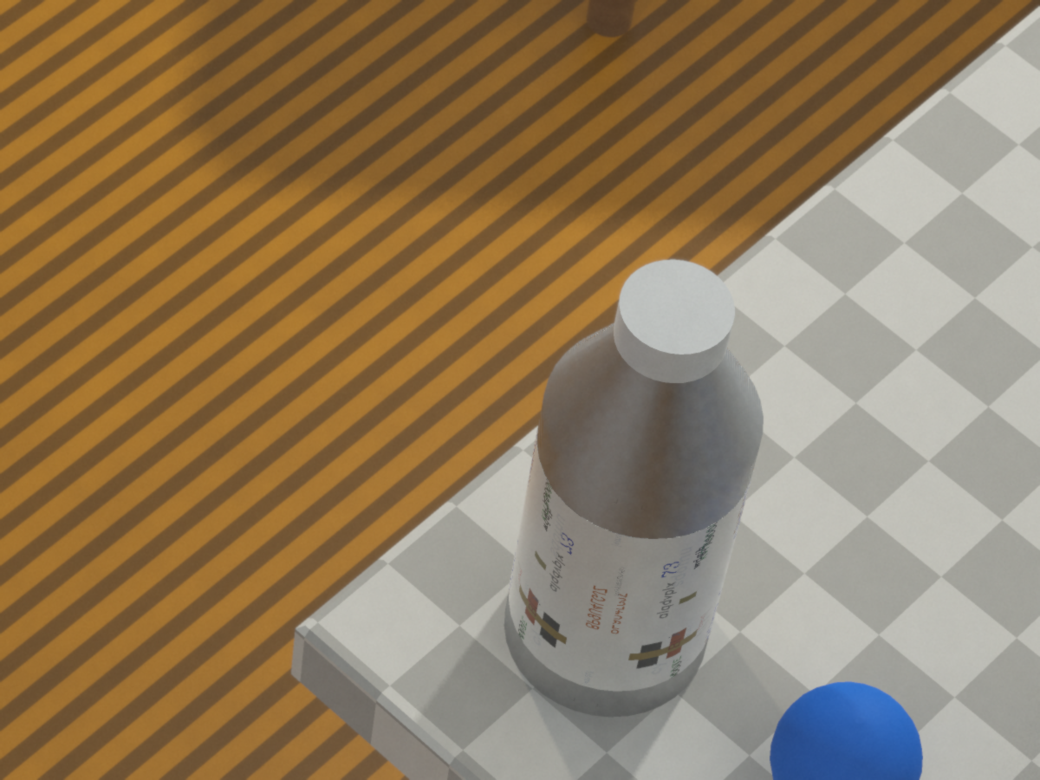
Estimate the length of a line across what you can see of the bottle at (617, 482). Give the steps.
Real size ≈ 5.9 cm
Edges: (531, 461), (741, 513)
Size in pixels = sqrt((741 - 531)^2 + (513 - 461)^2) = 216 px
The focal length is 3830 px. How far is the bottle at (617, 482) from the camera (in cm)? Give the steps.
Distance from the camera = focal length * real size / size in pixels = 3830 * 5.9 / 216 = 104.6 cm
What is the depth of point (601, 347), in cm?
100.5
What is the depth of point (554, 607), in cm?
106.4
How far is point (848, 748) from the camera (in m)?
1.053
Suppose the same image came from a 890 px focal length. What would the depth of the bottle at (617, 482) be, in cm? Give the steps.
Distance from the camera = focal length * real size / size in pixels = 890 * 5.9 / 216 = 24.3 cm
